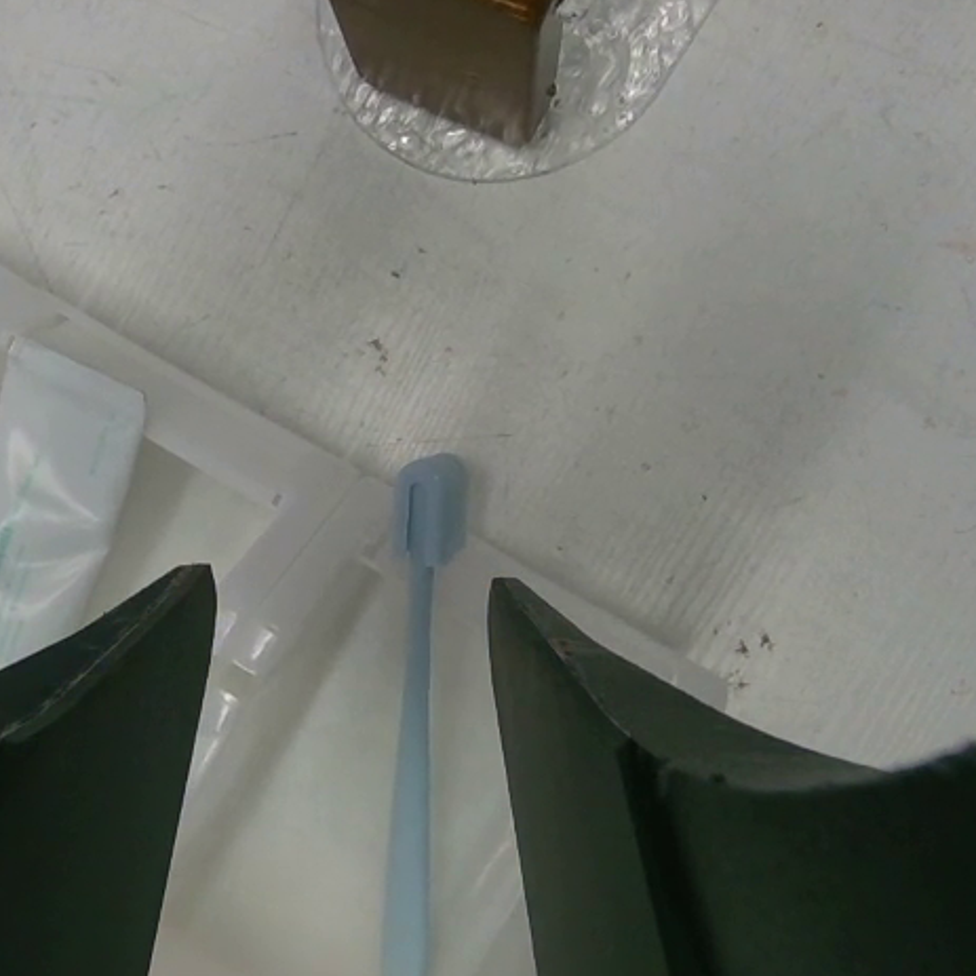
(1) Is the gripper lined up with the toothbrush located at column 433, row 485 to within 0.021 m? Reply YES or NO.
Solution: NO.
(2) From where this photo was taken, how far away is the brown block located at column 466, row 49?
Solution: Its depth is about 0.203 m.
(3) how far in front of the tool tip is the toothbrush located at column 433, row 485, along the approach
Solution: Something like 0.056 m.
(4) Please check if the fingers are aligned to the brown block located at column 466, row 49 within 0.02 m. Reply YES or NO.
Solution: NO.
